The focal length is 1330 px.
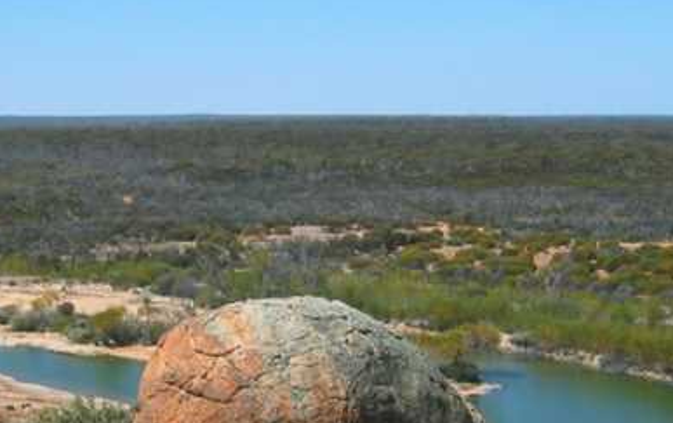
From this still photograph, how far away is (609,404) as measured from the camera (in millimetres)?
27831

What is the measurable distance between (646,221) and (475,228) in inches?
314

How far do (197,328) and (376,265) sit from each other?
34062 mm

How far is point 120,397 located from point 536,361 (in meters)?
11.1

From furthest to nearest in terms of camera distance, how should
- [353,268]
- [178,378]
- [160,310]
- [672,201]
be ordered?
1. [672,201]
2. [353,268]
3. [160,310]
4. [178,378]

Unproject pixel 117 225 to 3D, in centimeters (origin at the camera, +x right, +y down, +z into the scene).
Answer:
(-941, 59, 5683)

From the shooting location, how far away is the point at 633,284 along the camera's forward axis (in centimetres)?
4063

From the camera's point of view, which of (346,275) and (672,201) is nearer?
(346,275)

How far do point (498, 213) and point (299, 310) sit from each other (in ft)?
174

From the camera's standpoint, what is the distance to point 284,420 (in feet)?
34.4

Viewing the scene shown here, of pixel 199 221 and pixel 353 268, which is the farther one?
pixel 199 221

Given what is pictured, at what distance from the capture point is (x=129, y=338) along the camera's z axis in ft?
107

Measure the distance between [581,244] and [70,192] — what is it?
3388cm

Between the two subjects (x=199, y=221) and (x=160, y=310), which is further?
(x=199, y=221)

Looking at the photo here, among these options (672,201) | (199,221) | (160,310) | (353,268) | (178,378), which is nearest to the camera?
(178,378)

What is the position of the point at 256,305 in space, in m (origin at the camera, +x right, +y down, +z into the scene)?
(-0.68, 0.80, 11.33)

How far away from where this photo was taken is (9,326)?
34547 mm

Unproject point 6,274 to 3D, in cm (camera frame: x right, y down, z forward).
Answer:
(-1095, 206, 4354)

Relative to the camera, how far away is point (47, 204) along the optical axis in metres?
65.6

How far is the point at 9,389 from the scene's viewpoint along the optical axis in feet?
80.1

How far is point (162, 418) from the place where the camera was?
10989mm

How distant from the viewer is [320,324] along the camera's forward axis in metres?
11.1

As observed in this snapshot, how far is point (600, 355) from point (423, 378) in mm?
21354
